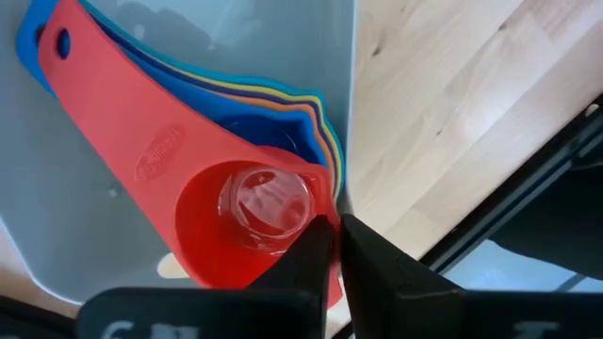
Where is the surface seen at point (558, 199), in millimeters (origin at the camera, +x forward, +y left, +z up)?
(236, -199, -21)

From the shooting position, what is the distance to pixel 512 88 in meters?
0.220

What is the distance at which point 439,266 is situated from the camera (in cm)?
25.8

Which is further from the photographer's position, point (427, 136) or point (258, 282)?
point (427, 136)

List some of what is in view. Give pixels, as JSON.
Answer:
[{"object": "red measuring cup", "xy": [236, 217]}]

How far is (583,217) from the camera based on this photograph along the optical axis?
0.241m

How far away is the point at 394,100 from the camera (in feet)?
0.692

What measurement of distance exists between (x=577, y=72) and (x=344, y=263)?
24.5 cm

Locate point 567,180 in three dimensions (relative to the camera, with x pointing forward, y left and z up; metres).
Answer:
(0.228, -0.199, -0.006)

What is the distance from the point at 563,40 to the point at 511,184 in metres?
0.106

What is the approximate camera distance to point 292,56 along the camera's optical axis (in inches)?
7.11

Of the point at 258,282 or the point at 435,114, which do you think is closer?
the point at 258,282

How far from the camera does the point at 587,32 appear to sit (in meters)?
0.210

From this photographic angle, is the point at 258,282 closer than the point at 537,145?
Yes

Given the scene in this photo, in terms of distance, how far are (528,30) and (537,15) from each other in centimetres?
1.2

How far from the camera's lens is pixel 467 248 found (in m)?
0.250

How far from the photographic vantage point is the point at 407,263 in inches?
2.72

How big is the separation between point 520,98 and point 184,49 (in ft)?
0.770
